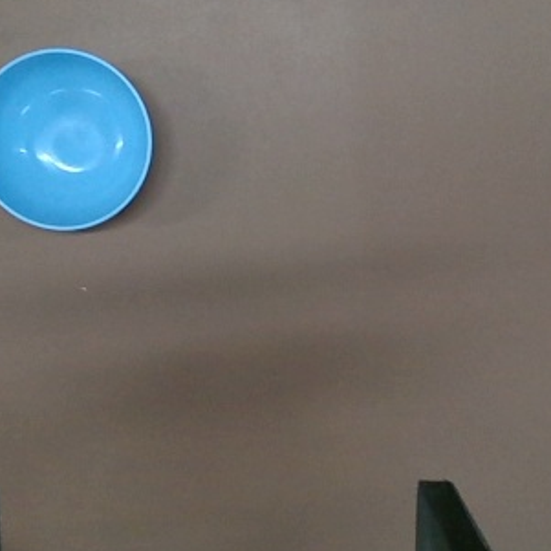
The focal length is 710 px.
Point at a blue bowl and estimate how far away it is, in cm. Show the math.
Position in the image: (59, 138)
Edges: (61, 50), (61, 229)
Size in the image = 229 − 50 = 179 px
Real size ≈ 13.5 cm
Depth = focal length × real size ÷ size in the image = 710 × 13.5 ÷ 179 = 53.5 cm
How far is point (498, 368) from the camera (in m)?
0.616
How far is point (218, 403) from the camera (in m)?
0.612
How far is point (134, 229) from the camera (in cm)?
58.9
